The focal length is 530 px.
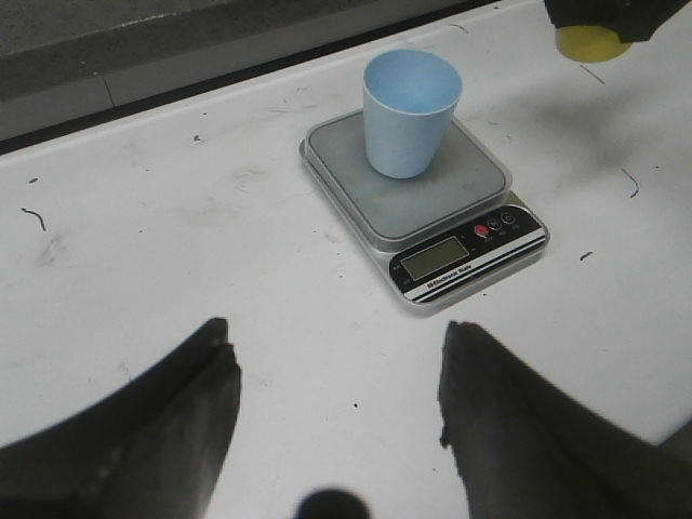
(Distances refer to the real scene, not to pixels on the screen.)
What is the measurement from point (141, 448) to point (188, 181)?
0.436 m

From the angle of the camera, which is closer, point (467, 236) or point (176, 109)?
point (467, 236)

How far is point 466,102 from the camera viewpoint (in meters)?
0.572

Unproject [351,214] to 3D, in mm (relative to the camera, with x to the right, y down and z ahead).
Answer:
(4, -17, 439)

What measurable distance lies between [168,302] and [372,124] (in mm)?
209

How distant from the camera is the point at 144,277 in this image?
1.388 ft

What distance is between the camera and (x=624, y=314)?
0.424 metres

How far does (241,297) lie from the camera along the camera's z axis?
41.7 centimetres

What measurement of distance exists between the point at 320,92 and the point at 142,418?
1.719ft

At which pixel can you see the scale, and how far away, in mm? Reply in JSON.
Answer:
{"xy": [422, 195], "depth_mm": 440}

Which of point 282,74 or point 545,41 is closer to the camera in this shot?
point 282,74

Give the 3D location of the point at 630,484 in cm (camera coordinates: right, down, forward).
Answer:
(3.4, 3.0, 6.4)

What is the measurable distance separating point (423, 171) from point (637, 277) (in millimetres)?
199

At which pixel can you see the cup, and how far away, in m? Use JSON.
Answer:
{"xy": [411, 114], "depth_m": 0.374}

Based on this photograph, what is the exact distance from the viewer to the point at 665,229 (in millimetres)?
478

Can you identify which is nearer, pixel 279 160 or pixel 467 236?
pixel 467 236

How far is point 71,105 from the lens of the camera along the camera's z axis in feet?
1.642

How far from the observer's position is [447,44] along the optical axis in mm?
633

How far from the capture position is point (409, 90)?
436mm
